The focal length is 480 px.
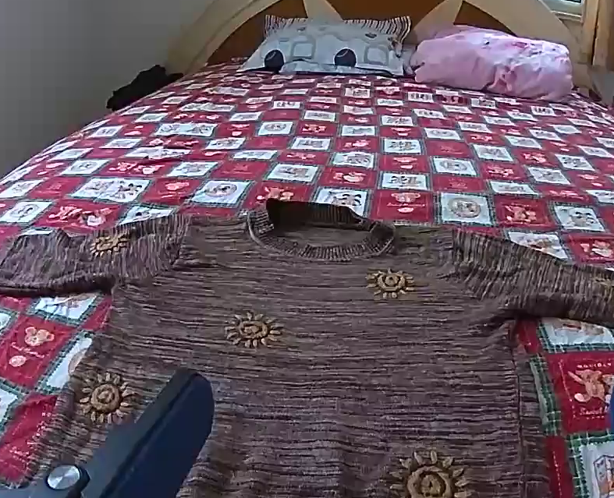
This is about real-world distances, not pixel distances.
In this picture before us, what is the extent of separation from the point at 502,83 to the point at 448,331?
1.27 metres

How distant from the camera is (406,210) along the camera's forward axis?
0.68m

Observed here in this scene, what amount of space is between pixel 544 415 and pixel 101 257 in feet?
1.74

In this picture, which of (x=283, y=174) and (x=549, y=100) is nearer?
(x=283, y=174)

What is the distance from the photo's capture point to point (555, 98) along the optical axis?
137.7cm

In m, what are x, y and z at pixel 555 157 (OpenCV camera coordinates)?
(0.524, -0.197, 0.909)

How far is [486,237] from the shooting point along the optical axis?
57.1 centimetres

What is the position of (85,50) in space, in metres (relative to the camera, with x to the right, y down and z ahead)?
(-1.106, -0.914, 1.983)

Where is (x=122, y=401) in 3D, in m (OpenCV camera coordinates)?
(-0.162, 0.128, 0.374)

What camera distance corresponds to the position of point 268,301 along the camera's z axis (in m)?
0.50

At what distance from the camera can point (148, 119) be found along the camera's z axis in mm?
1167

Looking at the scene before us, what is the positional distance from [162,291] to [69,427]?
20.0 centimetres

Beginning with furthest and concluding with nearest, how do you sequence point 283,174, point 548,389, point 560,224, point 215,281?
point 283,174
point 560,224
point 215,281
point 548,389

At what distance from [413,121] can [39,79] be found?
62.69 inches

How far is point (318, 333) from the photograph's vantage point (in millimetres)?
451

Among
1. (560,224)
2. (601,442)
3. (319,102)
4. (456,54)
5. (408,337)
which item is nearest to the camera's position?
(601,442)

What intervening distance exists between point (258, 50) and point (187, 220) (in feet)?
4.17

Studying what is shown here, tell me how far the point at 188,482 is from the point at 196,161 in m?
0.66

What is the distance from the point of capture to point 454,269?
0.52 m

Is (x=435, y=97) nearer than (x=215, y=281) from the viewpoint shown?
No

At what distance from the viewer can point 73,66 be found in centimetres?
192.4

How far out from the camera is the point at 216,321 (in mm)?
472

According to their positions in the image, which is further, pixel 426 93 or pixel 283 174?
pixel 426 93
